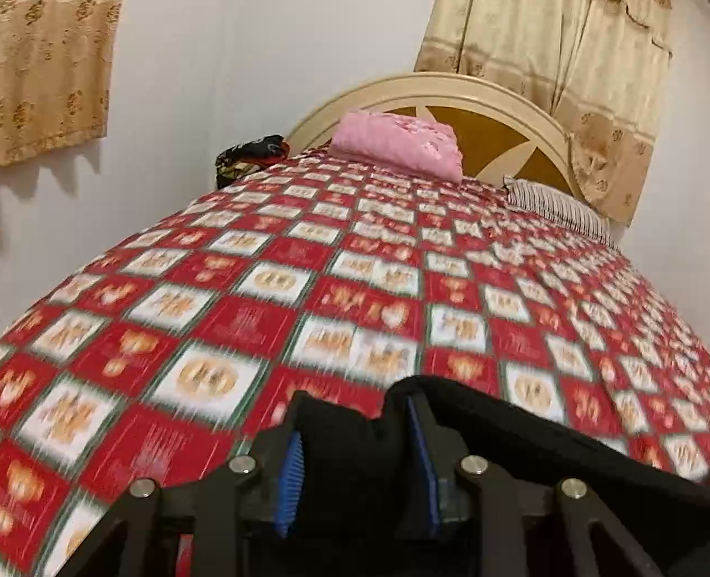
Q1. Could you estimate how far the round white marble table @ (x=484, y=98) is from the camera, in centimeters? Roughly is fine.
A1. Can't see any round white marble table

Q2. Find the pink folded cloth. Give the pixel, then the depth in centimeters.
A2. (x=400, y=142), 120 cm

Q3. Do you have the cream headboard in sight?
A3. Yes

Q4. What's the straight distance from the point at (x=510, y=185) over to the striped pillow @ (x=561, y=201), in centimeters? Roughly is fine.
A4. Approx. 27 cm

